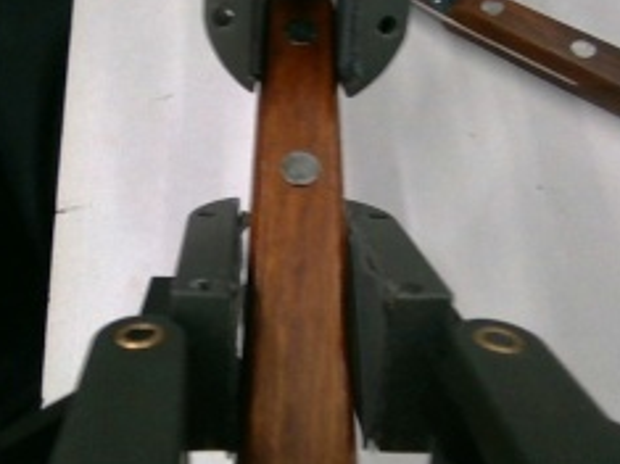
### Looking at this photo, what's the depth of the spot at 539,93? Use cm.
17.1 cm

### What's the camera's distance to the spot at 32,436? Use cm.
5.9 cm

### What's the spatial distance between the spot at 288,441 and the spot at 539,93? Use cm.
13.7 cm

